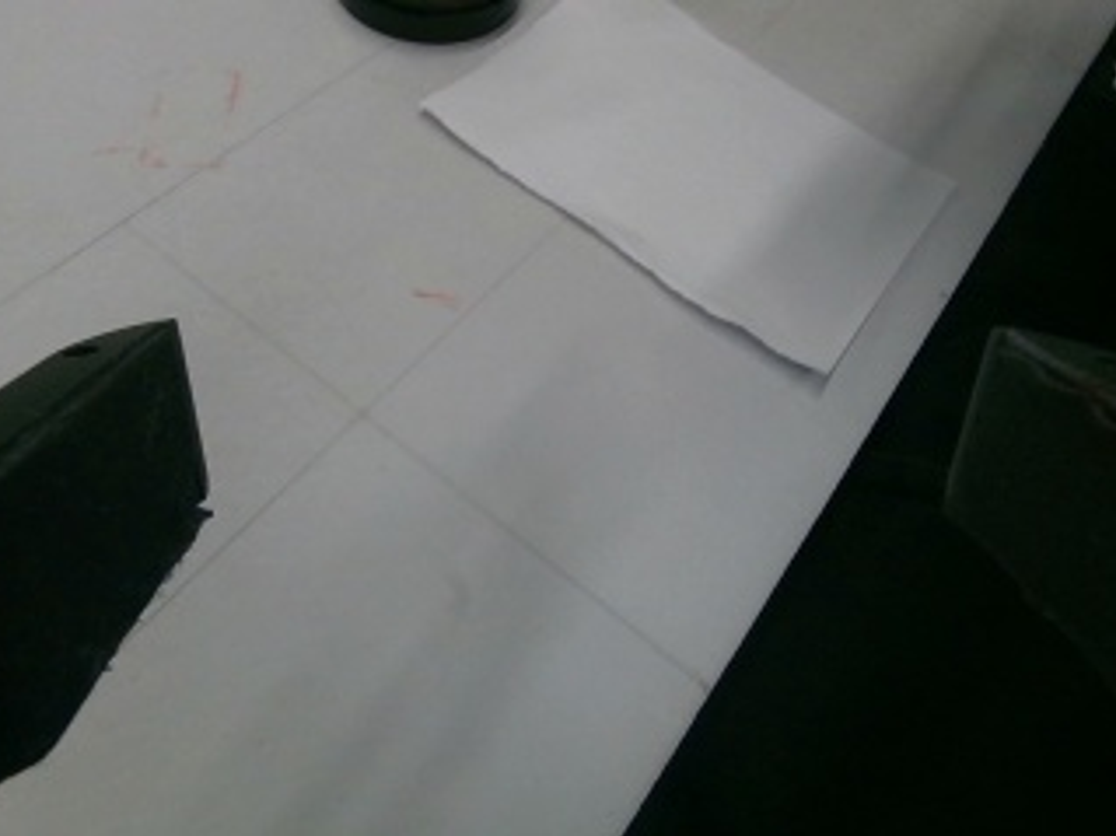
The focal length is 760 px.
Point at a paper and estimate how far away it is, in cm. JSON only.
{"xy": [757, 201], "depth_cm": 24.4}
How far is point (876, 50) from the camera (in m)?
0.289
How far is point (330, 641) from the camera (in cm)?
16.7
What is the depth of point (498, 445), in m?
0.194
